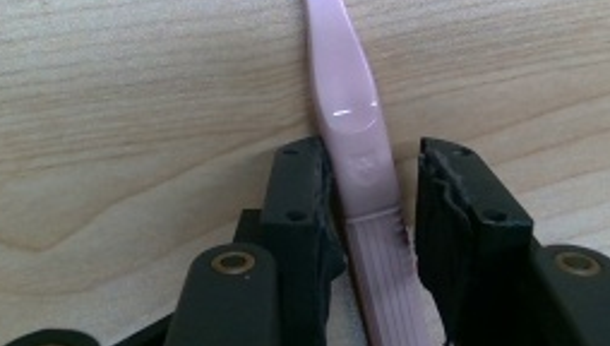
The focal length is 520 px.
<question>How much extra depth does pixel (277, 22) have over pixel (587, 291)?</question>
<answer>About 3.7 centimeters</answer>
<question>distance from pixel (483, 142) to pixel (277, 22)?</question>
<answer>About 4.9 centimeters</answer>
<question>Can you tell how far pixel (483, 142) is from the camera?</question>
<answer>About 10.9 centimeters</answer>
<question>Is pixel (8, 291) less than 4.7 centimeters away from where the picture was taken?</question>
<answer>No</answer>
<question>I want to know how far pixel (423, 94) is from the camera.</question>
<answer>About 10.6 centimeters</answer>
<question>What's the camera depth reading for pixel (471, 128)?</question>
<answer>About 10.8 centimeters</answer>
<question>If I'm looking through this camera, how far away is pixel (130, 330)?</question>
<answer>About 11.1 centimeters</answer>
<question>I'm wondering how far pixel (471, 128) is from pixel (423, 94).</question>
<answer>About 1.3 centimeters</answer>
